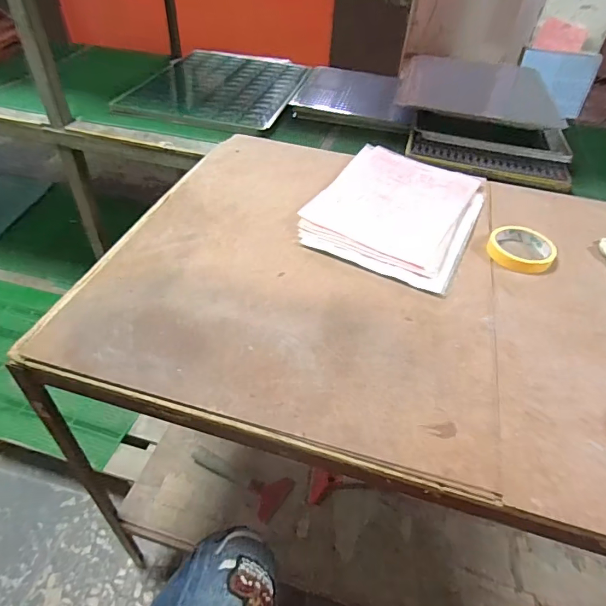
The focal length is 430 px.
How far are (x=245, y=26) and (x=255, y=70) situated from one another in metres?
0.985

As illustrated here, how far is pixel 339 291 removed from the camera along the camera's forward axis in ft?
1.951

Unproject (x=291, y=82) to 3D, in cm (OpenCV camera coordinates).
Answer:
(-3.4, -64.3, 126.7)

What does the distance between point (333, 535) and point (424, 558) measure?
0.177 meters

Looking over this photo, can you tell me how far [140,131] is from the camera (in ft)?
3.347

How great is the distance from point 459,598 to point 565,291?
57.7 centimetres

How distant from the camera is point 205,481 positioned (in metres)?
0.907

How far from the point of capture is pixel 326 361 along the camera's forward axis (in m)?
0.503

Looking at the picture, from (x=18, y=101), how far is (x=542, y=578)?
1.880 m

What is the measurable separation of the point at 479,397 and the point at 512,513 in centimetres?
12.1

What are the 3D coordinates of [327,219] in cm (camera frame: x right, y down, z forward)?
(3.8, -13.3, 68.7)

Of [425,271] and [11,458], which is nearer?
[425,271]

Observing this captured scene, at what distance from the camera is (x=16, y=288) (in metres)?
1.456

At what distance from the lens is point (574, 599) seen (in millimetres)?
793

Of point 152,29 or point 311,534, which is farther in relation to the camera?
point 152,29

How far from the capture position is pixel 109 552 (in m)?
1.037

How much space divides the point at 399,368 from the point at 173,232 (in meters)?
0.393

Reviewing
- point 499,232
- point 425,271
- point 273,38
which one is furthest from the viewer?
point 273,38

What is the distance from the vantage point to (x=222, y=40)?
2126 mm

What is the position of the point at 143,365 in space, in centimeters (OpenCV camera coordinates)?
(-17.8, 7.0, 48.6)

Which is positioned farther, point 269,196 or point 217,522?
point 217,522

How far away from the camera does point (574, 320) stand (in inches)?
22.84

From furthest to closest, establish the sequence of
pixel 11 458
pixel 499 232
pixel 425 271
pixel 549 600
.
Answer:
pixel 11 458, pixel 549 600, pixel 499 232, pixel 425 271
